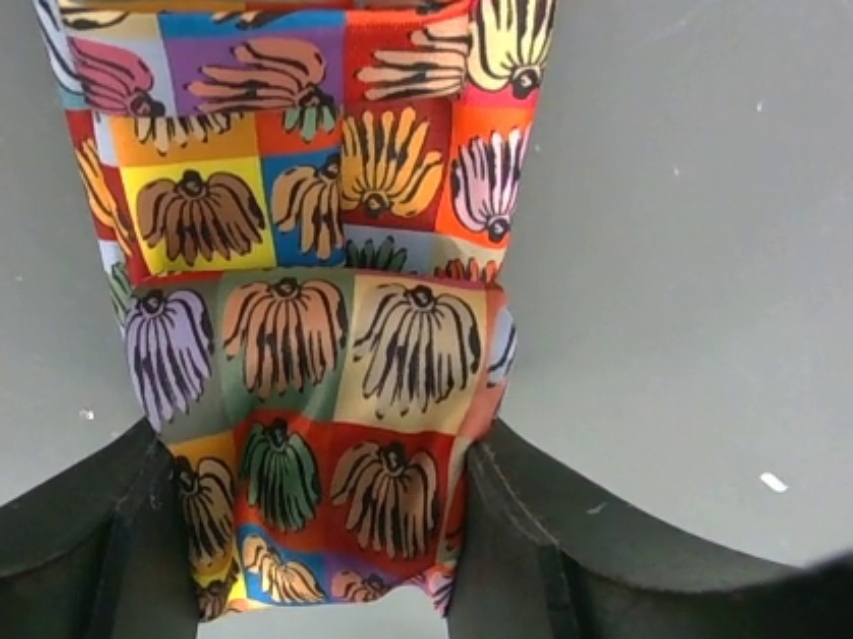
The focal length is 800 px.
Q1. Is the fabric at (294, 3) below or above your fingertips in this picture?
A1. Above

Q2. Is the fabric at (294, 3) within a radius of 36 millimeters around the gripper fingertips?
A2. No

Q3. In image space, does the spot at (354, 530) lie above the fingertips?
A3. No

